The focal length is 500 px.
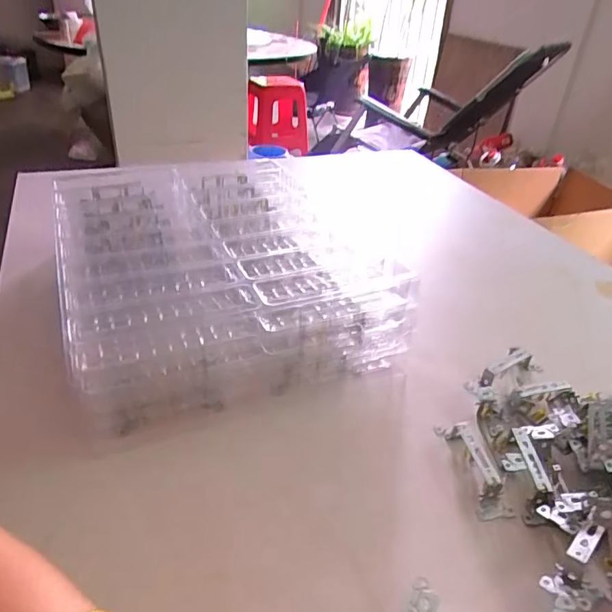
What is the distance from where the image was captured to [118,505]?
41.5 centimetres

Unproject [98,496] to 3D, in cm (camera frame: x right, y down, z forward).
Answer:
(-17.3, 15.9, 41.9)

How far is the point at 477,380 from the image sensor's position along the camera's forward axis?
0.567m

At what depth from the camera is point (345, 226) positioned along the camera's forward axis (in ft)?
4.786

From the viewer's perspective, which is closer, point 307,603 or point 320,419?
point 307,603

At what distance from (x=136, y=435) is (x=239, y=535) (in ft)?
0.478

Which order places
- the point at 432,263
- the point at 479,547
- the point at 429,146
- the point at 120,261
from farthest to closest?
1. the point at 429,146
2. the point at 432,263
3. the point at 120,261
4. the point at 479,547

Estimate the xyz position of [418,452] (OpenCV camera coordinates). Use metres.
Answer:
(0.109, 0.142, 0.488)

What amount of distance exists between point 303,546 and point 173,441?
15.8 cm

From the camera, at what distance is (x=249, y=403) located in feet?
1.642

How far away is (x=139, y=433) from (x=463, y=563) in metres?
0.306

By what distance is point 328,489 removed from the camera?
44.3 cm

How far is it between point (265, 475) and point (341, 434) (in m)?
0.087

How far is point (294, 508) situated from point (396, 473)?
102 millimetres

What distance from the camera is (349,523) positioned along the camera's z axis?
0.419 m

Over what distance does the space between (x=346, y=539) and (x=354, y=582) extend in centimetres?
3.5

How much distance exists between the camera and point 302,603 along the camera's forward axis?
14.27 inches

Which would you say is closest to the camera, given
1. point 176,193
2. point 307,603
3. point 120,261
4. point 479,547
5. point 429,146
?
point 307,603

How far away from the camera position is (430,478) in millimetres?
464

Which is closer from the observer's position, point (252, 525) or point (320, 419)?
point (252, 525)

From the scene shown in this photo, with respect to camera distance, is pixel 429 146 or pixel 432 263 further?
pixel 429 146

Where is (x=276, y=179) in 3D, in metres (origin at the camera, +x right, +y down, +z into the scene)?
(-0.046, -0.202, 0.801)

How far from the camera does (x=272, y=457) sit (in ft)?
1.532
